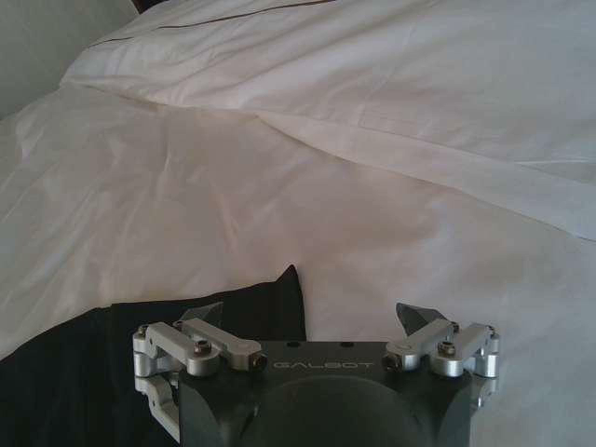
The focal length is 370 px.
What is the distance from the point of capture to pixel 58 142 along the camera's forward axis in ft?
2.231

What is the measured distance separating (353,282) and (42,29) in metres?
3.322

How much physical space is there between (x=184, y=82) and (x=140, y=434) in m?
0.509

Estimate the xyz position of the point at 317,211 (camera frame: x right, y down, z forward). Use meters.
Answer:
(0.019, -0.012, 0.309)

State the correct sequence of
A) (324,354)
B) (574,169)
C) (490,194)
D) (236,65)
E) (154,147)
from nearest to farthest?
(324,354) → (574,169) → (490,194) → (236,65) → (154,147)

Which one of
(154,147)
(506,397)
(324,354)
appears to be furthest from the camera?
(154,147)

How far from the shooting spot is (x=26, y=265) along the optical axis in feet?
1.401

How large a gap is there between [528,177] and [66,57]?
10.940 ft

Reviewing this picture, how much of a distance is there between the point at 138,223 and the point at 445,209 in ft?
0.960

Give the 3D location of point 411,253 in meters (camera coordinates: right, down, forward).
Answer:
(0.078, 0.018, 0.243)

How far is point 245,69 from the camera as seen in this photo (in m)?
0.462

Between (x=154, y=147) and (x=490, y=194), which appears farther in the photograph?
(x=154, y=147)

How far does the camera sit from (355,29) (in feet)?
1.211

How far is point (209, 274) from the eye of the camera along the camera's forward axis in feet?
0.978

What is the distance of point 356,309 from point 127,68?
33.58 inches

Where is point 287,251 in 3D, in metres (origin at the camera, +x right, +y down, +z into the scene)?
(-0.006, 0.020, 0.290)

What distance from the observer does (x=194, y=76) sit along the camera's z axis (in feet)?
1.827

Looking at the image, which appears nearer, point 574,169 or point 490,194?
point 574,169

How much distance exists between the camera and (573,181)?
0.669ft

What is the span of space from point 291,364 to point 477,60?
0.262 m

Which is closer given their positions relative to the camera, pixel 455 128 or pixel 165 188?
pixel 455 128

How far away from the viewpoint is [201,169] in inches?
15.90

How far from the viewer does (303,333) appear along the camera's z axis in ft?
0.771
